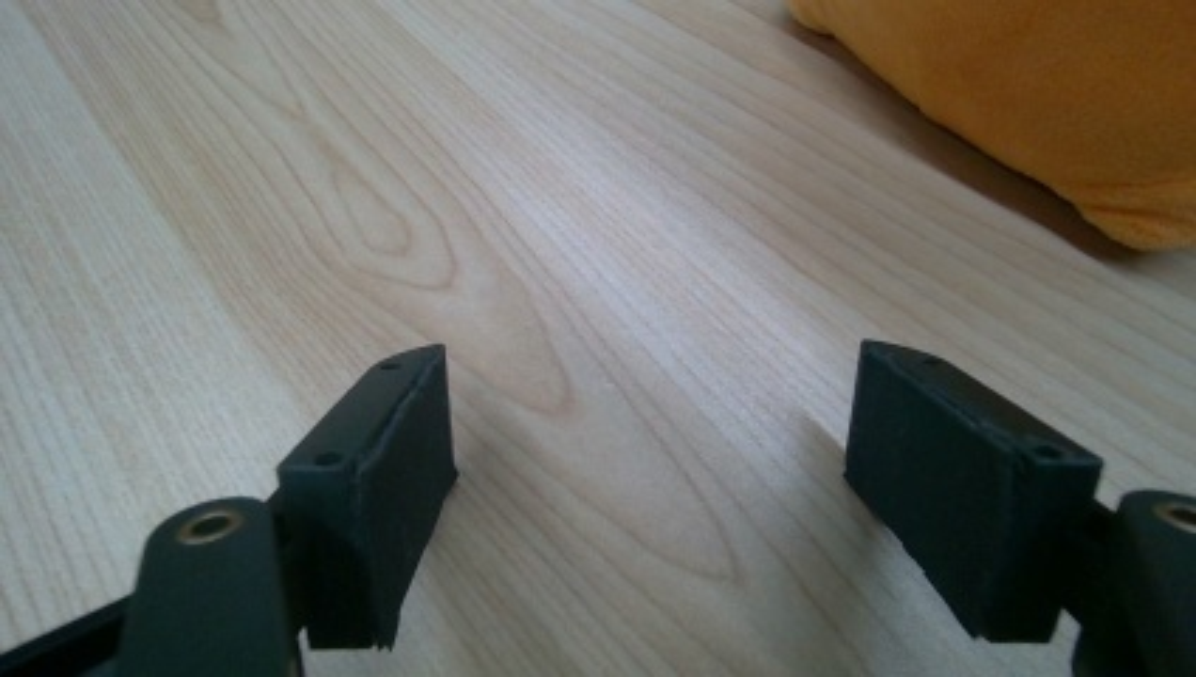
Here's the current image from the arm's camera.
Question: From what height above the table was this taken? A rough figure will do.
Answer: About 10 centimeters

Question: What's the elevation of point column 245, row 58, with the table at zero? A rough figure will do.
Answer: About 0 centimeters

